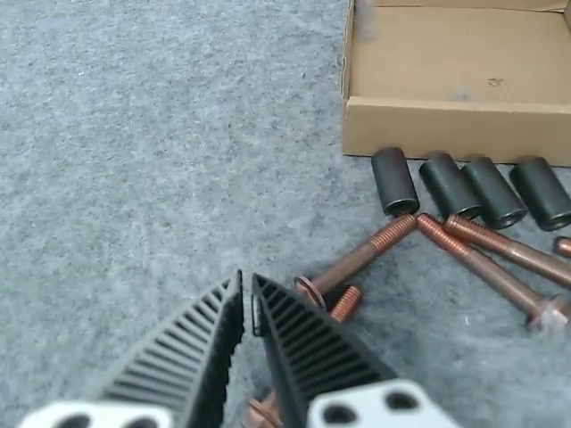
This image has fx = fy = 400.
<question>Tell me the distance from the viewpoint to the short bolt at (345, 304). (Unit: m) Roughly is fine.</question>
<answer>About 0.17 metres</answer>
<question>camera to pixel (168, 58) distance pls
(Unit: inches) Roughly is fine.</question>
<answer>About 10 inches</answer>
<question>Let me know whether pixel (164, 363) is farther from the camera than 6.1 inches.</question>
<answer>No</answer>
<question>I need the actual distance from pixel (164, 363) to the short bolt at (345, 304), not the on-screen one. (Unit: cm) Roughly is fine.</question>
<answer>About 9 centimetres</answer>
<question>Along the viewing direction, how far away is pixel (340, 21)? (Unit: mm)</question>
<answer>About 271 millimetres</answer>
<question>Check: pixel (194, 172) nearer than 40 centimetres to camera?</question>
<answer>Yes</answer>
